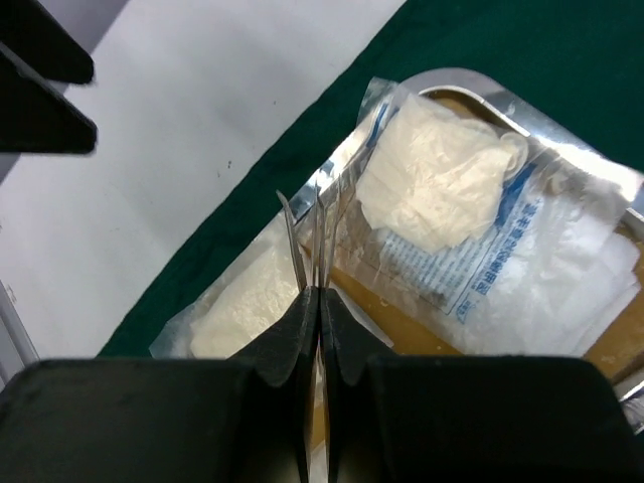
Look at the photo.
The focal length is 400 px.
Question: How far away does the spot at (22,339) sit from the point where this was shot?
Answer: Roughly 33.1 cm.

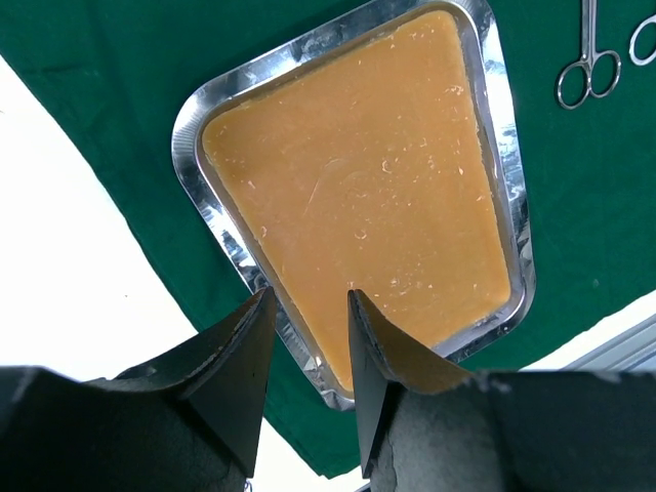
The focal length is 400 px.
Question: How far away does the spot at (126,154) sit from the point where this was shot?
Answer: Roughly 20.1 cm.

